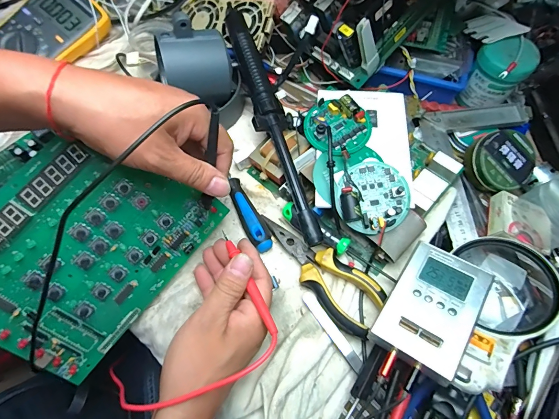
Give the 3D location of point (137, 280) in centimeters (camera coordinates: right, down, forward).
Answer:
(-13.8, 6.9, 32.8)

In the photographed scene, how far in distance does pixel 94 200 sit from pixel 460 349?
0.332 metres

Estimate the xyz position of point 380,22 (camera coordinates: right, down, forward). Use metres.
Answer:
(0.113, -0.209, 0.376)

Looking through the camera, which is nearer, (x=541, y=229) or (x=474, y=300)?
(x=474, y=300)

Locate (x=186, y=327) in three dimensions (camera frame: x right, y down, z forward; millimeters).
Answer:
(-71, 91, 259)

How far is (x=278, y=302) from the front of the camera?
13.18 inches

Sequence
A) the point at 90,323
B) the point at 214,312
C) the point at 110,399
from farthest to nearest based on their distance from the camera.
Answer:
the point at 110,399 → the point at 90,323 → the point at 214,312

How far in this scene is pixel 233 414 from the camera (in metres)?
0.296

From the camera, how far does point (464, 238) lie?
1.171 ft

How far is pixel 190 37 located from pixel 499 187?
370mm

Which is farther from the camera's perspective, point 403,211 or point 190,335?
point 403,211

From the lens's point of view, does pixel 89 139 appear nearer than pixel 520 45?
Yes

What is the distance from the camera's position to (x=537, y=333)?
0.933ft

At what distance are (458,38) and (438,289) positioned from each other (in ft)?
1.037

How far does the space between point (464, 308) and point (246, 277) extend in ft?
0.601

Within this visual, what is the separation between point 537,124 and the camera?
0.422 m

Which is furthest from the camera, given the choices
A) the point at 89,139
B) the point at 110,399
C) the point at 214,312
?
the point at 110,399

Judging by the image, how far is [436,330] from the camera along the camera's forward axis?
273 mm

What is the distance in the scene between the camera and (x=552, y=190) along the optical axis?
359 millimetres

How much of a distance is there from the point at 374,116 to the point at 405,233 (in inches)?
5.28

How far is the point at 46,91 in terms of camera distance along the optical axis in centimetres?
21.0

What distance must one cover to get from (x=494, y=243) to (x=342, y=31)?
0.272 metres

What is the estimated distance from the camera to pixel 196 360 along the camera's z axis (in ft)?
0.813
